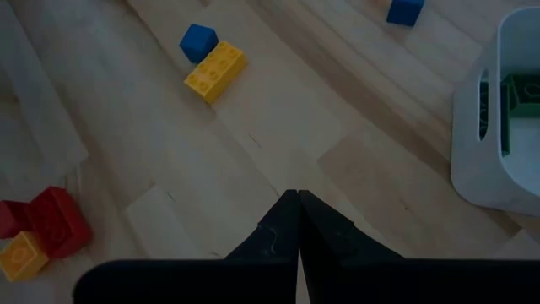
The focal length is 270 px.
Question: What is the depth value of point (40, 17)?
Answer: ~38.3 centimeters.

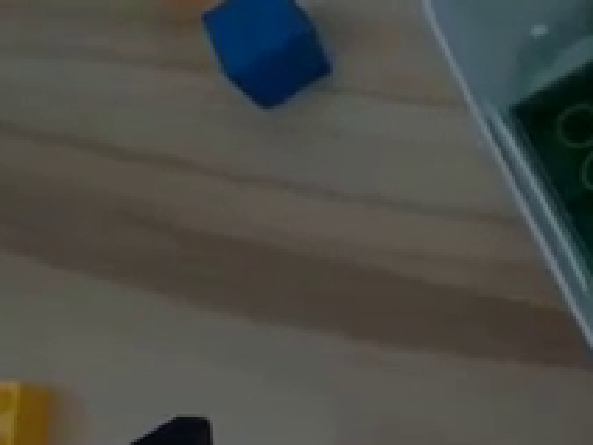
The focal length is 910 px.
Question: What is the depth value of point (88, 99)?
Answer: ~38.4 centimeters.

